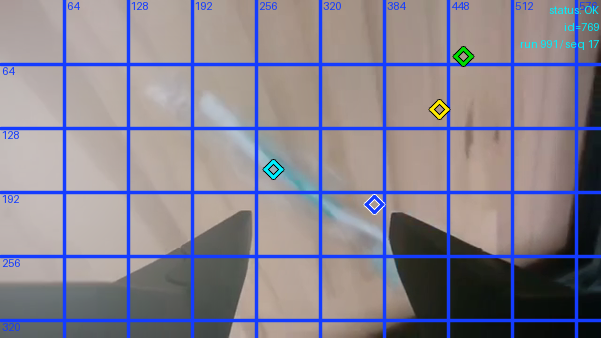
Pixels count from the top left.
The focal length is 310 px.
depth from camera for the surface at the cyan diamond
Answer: Roughly 154 mm
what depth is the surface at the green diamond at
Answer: Roughly 155 mm
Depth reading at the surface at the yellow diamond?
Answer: Roughly 165 mm
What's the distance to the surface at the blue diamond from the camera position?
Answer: Roughly 180 mm
